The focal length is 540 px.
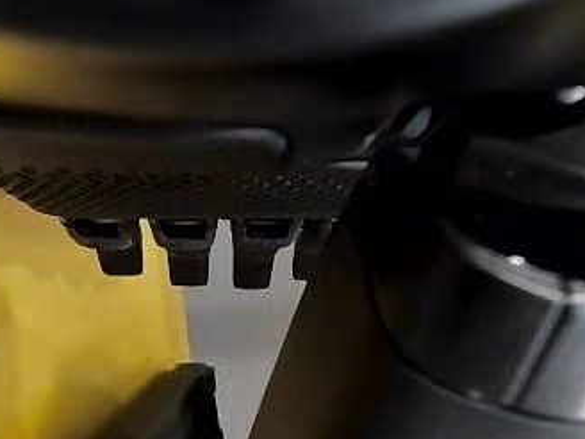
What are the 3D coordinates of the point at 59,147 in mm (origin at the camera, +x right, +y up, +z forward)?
(-27, 8, 62)

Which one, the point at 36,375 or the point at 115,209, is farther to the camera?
the point at 36,375

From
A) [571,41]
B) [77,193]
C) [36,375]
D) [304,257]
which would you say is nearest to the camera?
[571,41]

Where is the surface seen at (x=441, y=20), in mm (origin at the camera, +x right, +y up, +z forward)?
(12, 16, 51)

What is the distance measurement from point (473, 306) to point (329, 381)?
19mm

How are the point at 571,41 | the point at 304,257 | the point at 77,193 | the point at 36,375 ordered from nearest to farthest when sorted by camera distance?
the point at 571,41 < the point at 77,193 < the point at 304,257 < the point at 36,375

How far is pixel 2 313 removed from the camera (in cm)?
20.6

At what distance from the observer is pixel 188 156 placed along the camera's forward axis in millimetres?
64

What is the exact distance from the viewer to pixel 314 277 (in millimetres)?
69

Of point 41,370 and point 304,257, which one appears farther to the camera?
point 41,370

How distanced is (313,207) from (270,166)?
0.023m

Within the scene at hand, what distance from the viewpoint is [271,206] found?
0.085 meters

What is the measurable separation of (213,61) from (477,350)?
0.126 feet

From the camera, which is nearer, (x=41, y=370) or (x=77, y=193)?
(x=77, y=193)

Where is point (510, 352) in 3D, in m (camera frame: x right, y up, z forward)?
(0.022, -0.013, 0.055)

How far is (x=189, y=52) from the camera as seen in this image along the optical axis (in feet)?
0.170

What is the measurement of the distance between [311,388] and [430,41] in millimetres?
40

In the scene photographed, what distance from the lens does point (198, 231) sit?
12.1 centimetres

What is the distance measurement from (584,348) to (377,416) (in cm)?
2.1

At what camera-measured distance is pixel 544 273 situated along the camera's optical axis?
5.7 centimetres

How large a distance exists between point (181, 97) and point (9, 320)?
196 mm

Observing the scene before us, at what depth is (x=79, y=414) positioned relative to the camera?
0.798 feet

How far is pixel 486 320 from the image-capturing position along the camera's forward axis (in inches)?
2.18
